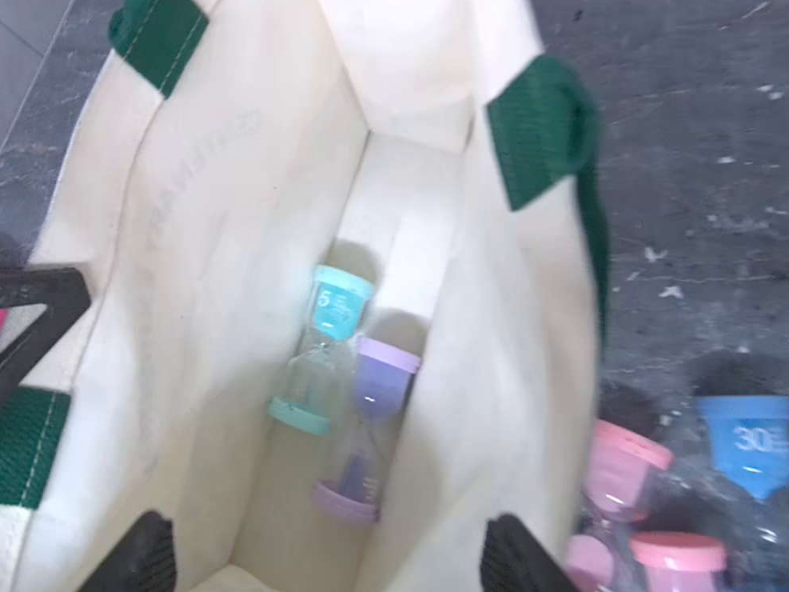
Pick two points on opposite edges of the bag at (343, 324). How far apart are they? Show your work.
Real span ≈ 19.6 cm
Edge pixels: (39, 237), (595, 396)
Apparent span = √((595 − 39)² + (396 − 237)²) = 578 px
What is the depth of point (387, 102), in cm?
33.3
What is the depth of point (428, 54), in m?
0.251
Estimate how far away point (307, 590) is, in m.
0.333
